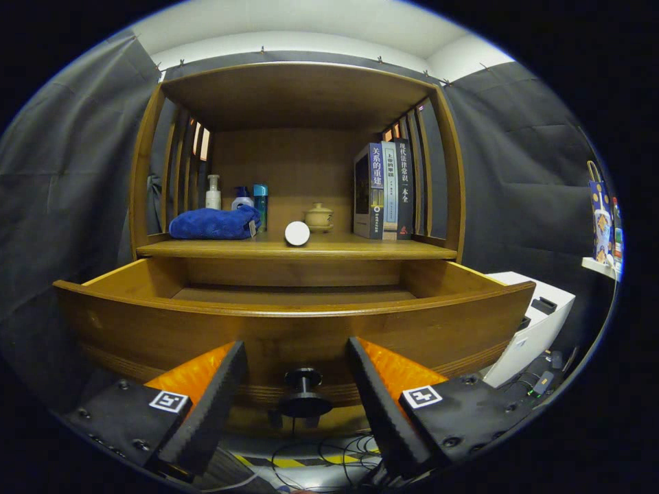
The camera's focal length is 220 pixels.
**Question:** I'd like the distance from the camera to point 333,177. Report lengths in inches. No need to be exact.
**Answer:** 26

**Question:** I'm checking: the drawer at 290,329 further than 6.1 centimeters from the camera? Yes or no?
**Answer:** yes

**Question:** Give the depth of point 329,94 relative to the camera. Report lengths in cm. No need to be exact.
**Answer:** 39

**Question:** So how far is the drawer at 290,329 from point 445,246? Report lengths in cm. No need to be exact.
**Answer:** 36

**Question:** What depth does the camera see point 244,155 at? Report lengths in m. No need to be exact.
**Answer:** 0.59

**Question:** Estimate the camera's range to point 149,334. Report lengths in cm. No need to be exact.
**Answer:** 12

